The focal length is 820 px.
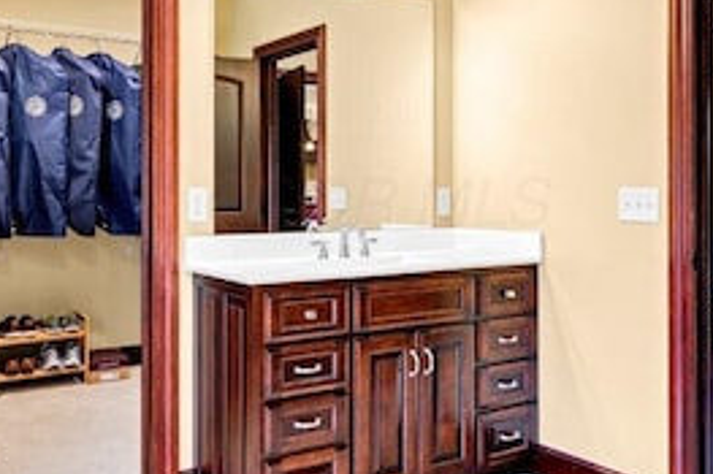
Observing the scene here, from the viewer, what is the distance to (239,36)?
3.19 m

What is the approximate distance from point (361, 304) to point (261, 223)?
0.65 m

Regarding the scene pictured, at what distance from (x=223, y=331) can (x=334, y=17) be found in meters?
1.44

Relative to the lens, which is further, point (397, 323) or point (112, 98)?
point (112, 98)

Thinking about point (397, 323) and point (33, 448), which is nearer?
point (397, 323)

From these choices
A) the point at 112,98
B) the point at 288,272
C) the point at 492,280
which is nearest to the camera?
the point at 288,272

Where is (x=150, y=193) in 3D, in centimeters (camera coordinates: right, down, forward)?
(-75, -16, 303)

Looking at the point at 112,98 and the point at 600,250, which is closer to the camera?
the point at 600,250

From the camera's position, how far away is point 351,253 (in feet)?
11.4

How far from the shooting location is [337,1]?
346 centimetres

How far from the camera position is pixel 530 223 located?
11.3ft

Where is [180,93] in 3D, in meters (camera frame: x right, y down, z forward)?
(-0.64, -0.53, 3.02)

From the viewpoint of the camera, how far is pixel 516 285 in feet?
10.9

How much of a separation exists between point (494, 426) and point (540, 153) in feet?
3.66

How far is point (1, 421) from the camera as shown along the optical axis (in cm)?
423

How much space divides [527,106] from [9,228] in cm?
313

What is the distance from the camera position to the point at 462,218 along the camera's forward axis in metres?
3.78

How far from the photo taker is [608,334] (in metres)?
3.09

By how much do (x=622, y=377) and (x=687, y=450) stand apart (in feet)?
1.15

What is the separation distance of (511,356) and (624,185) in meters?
0.83

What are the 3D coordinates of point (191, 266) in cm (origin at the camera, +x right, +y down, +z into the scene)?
(-60, 10, 304)

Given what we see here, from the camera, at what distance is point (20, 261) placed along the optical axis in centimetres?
515

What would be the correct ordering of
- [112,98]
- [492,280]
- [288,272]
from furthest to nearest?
[112,98] > [492,280] > [288,272]
